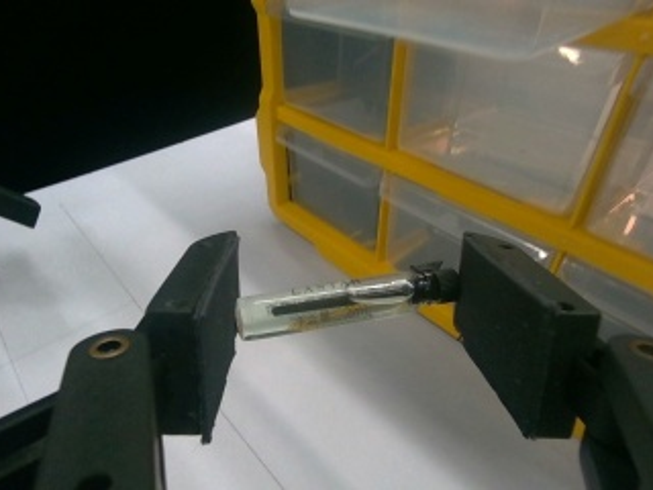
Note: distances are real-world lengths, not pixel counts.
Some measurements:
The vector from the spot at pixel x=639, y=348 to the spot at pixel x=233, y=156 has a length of 0.527 m.
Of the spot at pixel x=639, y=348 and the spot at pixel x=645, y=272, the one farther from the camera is the spot at pixel x=645, y=272.
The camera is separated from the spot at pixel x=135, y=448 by 0.049 m.
